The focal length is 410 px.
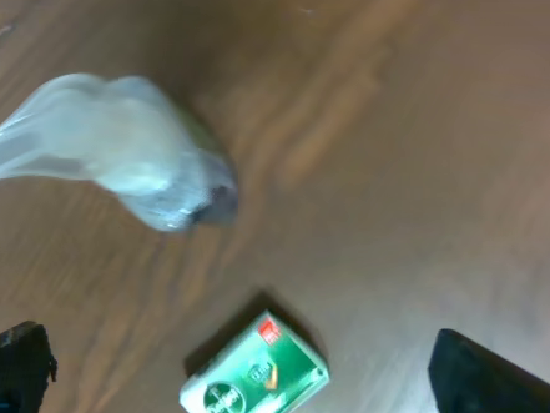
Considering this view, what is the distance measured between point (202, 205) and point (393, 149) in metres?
0.145

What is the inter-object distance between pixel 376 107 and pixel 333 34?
5.8cm

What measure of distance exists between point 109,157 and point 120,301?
0.614 feet

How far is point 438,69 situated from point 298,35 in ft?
0.307

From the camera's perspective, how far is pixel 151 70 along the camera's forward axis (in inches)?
11.40

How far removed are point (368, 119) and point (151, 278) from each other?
18.9 centimetres

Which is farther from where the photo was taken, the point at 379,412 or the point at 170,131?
the point at 379,412

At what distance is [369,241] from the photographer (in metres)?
0.277

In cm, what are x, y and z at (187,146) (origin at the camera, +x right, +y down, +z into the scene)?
(-4.0, -2.7, 18.1)

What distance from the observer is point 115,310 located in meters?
0.293

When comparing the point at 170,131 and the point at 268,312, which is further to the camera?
the point at 268,312

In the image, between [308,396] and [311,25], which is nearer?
[308,396]

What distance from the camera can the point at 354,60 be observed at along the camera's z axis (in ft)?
0.909

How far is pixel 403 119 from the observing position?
0.275 metres

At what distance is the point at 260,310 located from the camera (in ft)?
0.931

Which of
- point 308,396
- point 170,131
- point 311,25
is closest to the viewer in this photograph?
point 170,131

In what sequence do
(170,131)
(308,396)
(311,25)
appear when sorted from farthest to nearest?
(311,25)
(308,396)
(170,131)

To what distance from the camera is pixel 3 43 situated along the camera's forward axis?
30.0cm

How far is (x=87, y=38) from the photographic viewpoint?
293mm

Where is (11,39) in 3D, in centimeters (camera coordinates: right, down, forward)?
(-20.7, -13.2, 29.9)

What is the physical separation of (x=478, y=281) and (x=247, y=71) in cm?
20.6

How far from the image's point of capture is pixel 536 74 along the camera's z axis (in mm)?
267

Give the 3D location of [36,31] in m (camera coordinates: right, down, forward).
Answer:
(-0.185, -0.136, 0.297)
